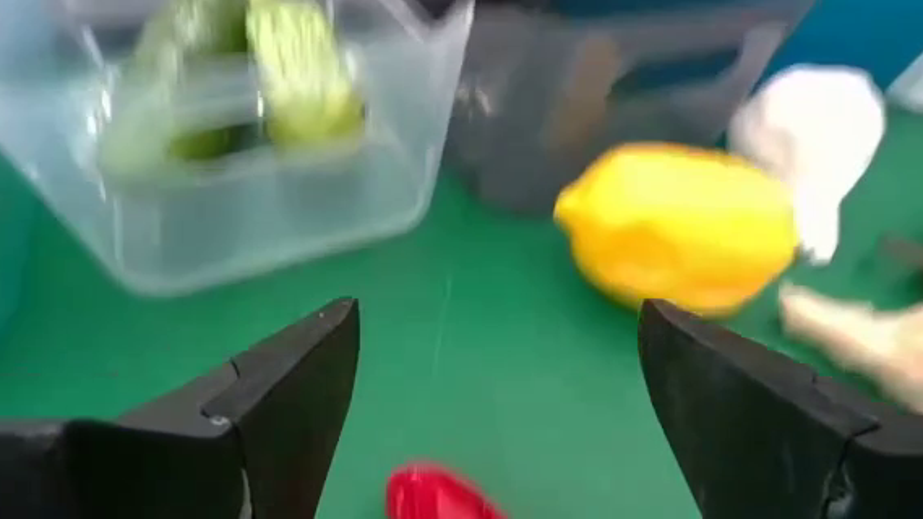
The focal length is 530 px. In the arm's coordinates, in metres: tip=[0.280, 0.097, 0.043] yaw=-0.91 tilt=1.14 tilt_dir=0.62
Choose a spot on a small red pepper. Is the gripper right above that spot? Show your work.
Small red pepper: pixel (438, 493)
Where the gripper would land: (450, 445)
Error right in the picture ~ -0.006 m
Error up in the picture ~ -0.019 m
Picture right, in the arm's axes = (cos(yaw), sin(yaw)) = (cos(-0.91), sin(-0.91)) = (0.614, -0.790)
Picture up, in the arm's axes = (-sin(yaw), cos(yaw)) = (0.790, 0.614)
Move = error right * picture right + error up * picture up = -0.006 * (0.614, -0.790) + (-0.019) * (0.790, 0.614) = (-0.019, -0.007) m
Target = tip + move = (0.280, 0.097) + (-0.019, -0.007) = (0.261, 0.090) m
Length of the move = sqrt((-0.019)**2 + (-0.007)**2) = 0.02025 m
Lined up (within 0.02 m)? 0.02025 >= 0.02, so no
